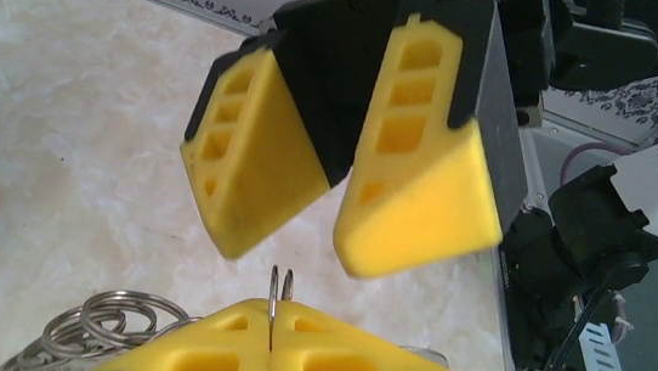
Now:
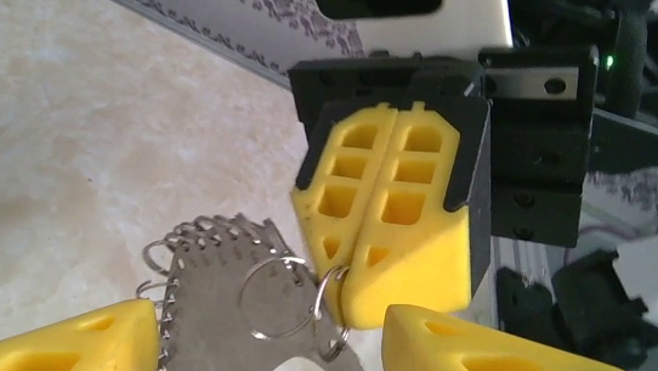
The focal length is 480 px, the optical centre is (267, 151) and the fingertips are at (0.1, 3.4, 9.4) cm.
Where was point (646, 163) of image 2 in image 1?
[639, 74]
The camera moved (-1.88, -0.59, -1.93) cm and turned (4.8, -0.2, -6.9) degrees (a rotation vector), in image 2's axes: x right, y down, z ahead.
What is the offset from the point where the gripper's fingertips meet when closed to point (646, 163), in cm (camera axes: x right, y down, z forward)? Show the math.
Same point in image 1: (639, 74)
Lens distortion: small
Without the rotation = (639, 74) rotated by (-4.8, 0.2, 6.9) degrees = (644, 160)
Shift in y = 160 - 163 = -3 px, too small to triangulate
Estimated depth ~ 22.4 cm
Right of the camera ~ 18.0 cm
Down from the camera ~ 0.6 cm
From the fingertips = (right, down, depth) - fingertips = (18.0, 0.6, 22.4) - (0.1, 3.4, 9.4) = (17.9, -2.8, 13.0) cm
Between the fingers? no
